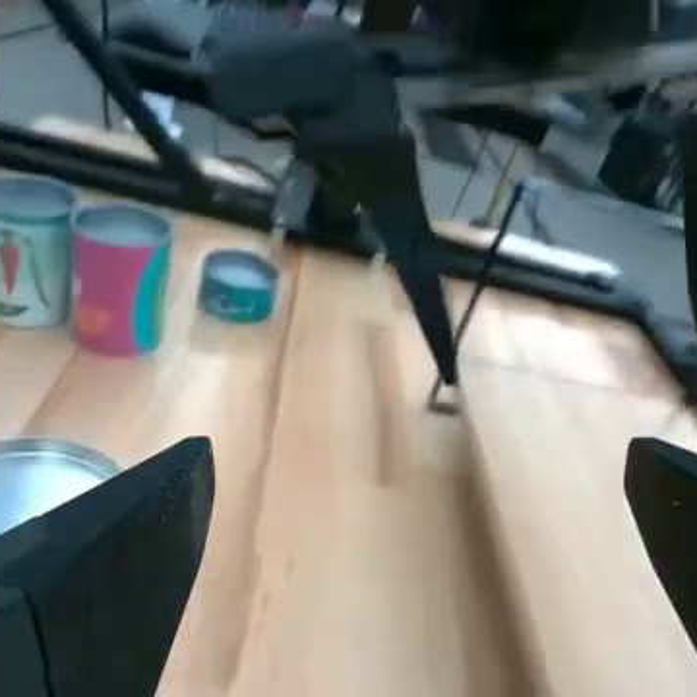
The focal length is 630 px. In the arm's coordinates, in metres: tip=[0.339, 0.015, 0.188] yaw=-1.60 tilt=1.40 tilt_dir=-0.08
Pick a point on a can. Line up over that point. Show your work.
Can: pixel (20, 204)
Spot straight below the gripper: below the image
Gap right in the image ~ -0.210 m
Gap up in the image ~ 0.305 m
Image right, in the arm's axes = (cos(yaw), sin(yaw)) = (cos(-1.60), sin(-1.60)) = (-0.029, -1.000)
Image up, in the arm's axes = (-sin(yaw), cos(yaw)) = (1.000, -0.029)
Move = gap right * image right + gap up * image up = -0.210 * (-0.029, -1.000) + 0.305 * (1.000, -0.029) = (0.311, 0.201) m
Target = tip + move = (0.339, 0.015) + (0.311, 0.201) = (0.650, 0.216) m
Length of the move = sqrt(0.311**2 + 0.201**2) = 0.370 m
Lined up to begin with (within 0.02 m)? 0.370 >= 0.02, so no
